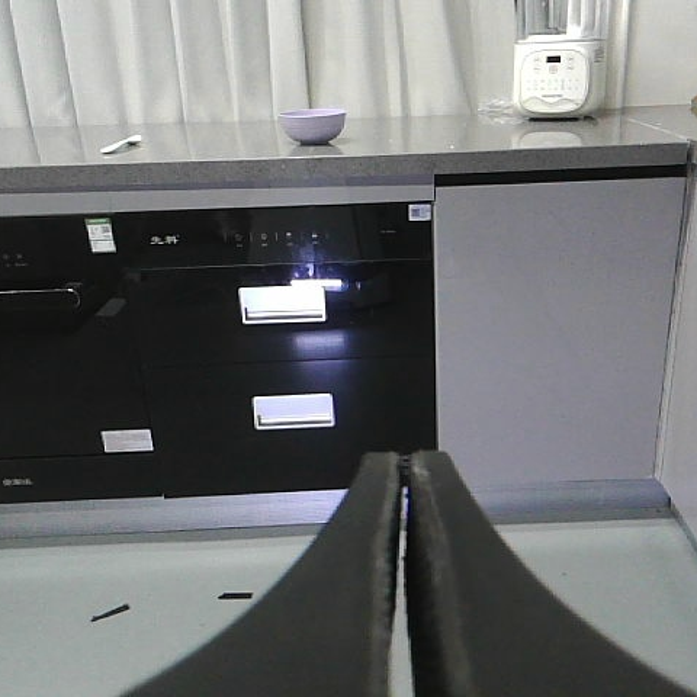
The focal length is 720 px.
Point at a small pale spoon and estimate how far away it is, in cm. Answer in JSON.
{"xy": [135, 138], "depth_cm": 150.6}
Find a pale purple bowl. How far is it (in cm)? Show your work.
Location: (312, 127)
Endpoints: (284, 128), (343, 124)
Size in pixels = sqrt((343 - 284)^2 + (128 - 124)^2) = 59 px
Actual size ≈ 11.5 cm
Distance from the camera = focal length * actual size / size in pixels = 720 * 11.5 / 59 = 140.3 cm
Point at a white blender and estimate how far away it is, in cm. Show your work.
Location: (561, 42)
Endpoints: (514, 59), (604, 59)
Size in pixels = 604 - 514 = 90 px
Actual size ≈ 19.3 cm
Distance from the camera = focal length * actual size / size in pixels = 720 * 19.3 / 90 = 154.4 cm
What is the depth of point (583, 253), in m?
1.329
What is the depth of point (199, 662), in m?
0.065
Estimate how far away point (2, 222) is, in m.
1.320
